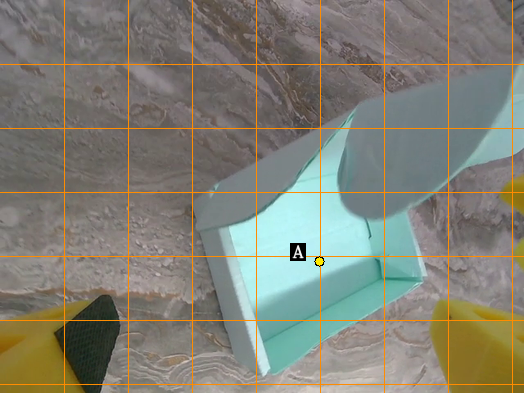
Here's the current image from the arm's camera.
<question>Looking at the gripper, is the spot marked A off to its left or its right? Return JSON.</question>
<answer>{"value": "right"}</answer>
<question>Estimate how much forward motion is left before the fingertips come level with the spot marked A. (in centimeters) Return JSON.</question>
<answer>{"value_cm": 13.2}</answer>
